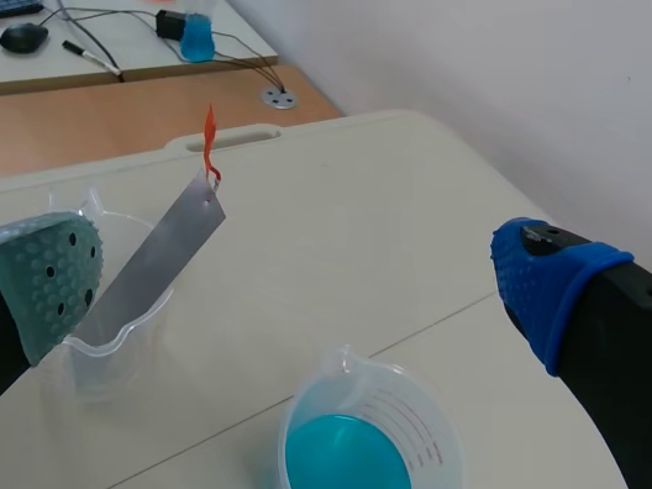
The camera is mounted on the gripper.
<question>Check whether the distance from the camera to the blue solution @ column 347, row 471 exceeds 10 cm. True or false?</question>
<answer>true</answer>
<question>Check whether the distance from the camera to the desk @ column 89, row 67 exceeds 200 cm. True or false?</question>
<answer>false</answer>
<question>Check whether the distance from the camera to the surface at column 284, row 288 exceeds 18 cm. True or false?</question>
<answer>true</answer>
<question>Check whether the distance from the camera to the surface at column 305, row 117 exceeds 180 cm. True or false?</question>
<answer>false</answer>
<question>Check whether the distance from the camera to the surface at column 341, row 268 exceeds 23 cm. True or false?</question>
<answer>true</answer>
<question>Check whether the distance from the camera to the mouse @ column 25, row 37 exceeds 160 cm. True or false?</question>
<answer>false</answer>
